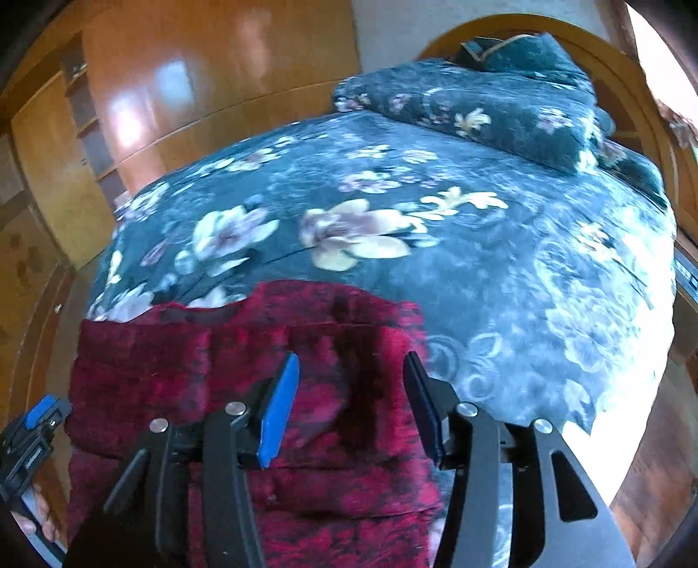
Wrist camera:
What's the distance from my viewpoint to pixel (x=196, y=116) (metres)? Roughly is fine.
1.4 m
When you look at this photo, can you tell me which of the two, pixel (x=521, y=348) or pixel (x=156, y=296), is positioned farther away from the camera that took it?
pixel (x=156, y=296)
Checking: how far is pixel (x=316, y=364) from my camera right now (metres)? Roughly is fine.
0.2 m
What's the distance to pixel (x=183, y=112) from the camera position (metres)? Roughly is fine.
1.3 m
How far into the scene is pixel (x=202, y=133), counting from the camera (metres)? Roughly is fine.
1.5 m
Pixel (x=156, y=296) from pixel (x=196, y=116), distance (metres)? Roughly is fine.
1.8 m
